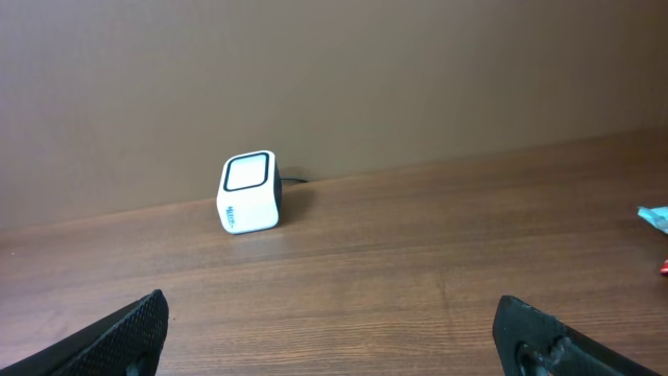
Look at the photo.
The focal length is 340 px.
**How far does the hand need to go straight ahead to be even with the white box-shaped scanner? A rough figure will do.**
0.39 m.

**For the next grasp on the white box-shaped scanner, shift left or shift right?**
Left.

